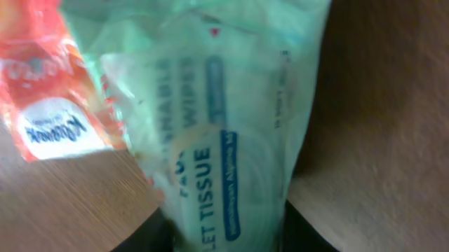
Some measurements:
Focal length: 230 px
fingers-to-packet near x=205, y=64 vertical offset, gripper frame = up: 61 mm
the packet near x=205, y=64 horizontal offset from tool tip = left: 4 mm
